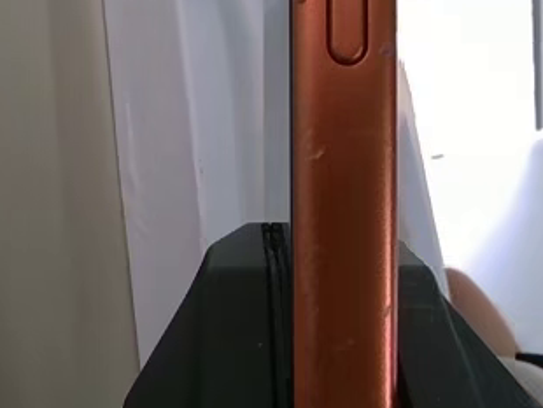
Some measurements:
I need to know which of the surface at 293,42 and the surface at 188,137 is farther from the camera.
A. the surface at 293,42
B. the surface at 188,137
B

Camera-to-surface at 270,323 range?
A. 71 mm
B. 34 mm
A

In the actual world, the surface at 293,42 is how far from the surface at 465,345?
A. 35 mm
B. 58 mm
C. 21 mm
D. 96 mm
A

I'd like to know the distance between the surface at 375,240 and the surface at 188,137.
A. 76 mm
B. 126 mm
B

For this image, determine the depth of the surface at 300,188.
A. 175 mm
B. 105 mm
C. 62 mm
C

camera to the surface at 465,345 distance pls
A. 155 mm
B. 34 mm
C. 72 mm
C

The surface at 366,102 is how far from the camera?
A. 63 mm
B. 104 mm
A

Camera-to-surface at 375,240 range?
A. 62 mm
B. 94 mm
A

